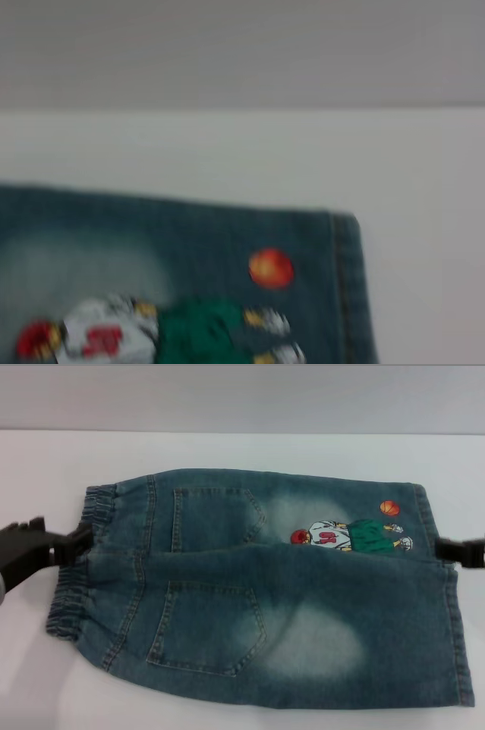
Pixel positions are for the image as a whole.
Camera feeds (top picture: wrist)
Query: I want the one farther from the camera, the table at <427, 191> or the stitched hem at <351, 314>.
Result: I'd go with the table.
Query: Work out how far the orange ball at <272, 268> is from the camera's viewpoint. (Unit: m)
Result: Its depth is about 0.362 metres.
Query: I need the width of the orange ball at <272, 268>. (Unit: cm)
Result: I'd put it at 2.7 centimetres.
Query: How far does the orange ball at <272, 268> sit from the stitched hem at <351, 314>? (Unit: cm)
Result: Approximately 5.5 centimetres.
